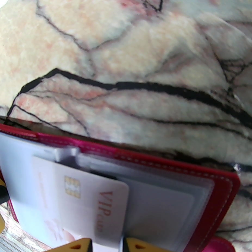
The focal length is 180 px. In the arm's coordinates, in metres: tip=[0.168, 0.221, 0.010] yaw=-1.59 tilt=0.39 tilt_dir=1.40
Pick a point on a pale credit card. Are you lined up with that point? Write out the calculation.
Pale credit card: pixel (104, 201)
Where the gripper would land: (113, 231)
Offset right in the image ≈ -0.004 m
Offset up in the image ≈ 0.023 m
Image right, in the arm's axes = (cos(yaw), sin(yaw)) = (cos(-1.59), sin(-1.59)) = (-0.019, -1.000)
Image up, in the arm's axes = (-sin(yaw), cos(yaw)) = (1.000, -0.019)
Move = offset right × image right + offset up × image up = -0.004 × (-0.019, -1.000) + 0.023 × (1.000, -0.019) = (0.023, 0.004) m
New position = tip + move = (0.168, 0.221) + (0.023, 0.004) = (0.191, 0.225) m
Length of the move = √(0.023² + 0.004²) = 0.023 m
Lined up (within 0.02 m)? 0.023 ≥ 0.02, so no
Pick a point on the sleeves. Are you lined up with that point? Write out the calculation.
Sleeves: pixel (21, 181)
Where the gripper would land: (113, 231)
Offset right in the image ≈ -0.064 m
Offset up in the image ≈ 0.015 m
Image right, in the arm's axes = (cos(yaw), sin(yaw)) = (cos(-1.59), sin(-1.59)) = (-0.019, -1.000)
Image up, in the arm's axes = (-sin(yaw), cos(yaw)) = (1.000, -0.019)
Move = offset right × image right + offset up × image up = -0.064 × (-0.019, -1.000) + 0.015 × (1.000, -0.019) = (0.016, 0.064) m
New position = tip + move = (0.168, 0.221) + (0.016, 0.064) = (0.184, 0.285) m
Length of the move = √(0.016² + 0.064²) = 0.066 m
Lined up (within 0.02 m)? 0.066 ≥ 0.02, so no
